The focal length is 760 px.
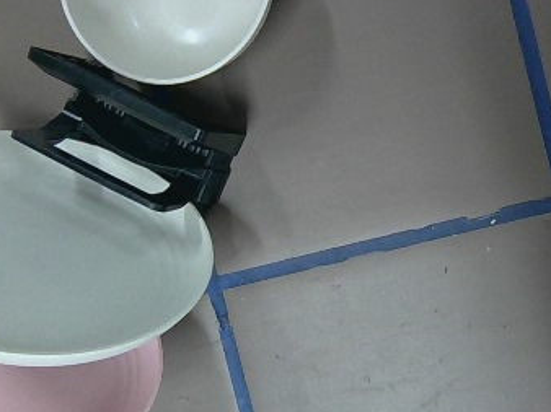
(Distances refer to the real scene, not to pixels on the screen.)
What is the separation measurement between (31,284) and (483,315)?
0.273 meters

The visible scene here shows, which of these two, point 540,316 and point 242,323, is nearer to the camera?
point 540,316

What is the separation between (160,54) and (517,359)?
298 millimetres

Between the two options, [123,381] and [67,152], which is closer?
[123,381]

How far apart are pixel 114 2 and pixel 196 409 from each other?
0.912 ft

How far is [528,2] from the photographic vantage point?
0.455 meters

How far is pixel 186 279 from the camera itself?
1.480ft

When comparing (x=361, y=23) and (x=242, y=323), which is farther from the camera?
(x=242, y=323)

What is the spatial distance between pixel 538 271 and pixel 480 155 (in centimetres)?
8.2

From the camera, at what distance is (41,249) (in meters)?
0.456

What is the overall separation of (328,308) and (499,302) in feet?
0.366

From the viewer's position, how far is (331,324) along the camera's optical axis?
50.5cm

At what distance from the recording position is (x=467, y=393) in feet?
1.597

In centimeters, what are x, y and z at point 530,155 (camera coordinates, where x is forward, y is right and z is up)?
(46.4, 15.8, 3.1)

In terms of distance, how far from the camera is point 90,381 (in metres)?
0.475

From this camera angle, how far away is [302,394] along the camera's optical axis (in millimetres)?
515

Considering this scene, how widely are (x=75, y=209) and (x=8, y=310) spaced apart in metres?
0.100

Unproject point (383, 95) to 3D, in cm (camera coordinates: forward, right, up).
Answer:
(48.2, 6.9, 7.0)

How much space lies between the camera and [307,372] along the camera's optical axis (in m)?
0.512

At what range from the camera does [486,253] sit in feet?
1.560

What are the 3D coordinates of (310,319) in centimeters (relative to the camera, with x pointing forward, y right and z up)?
(50.9, 2.4, -7.7)
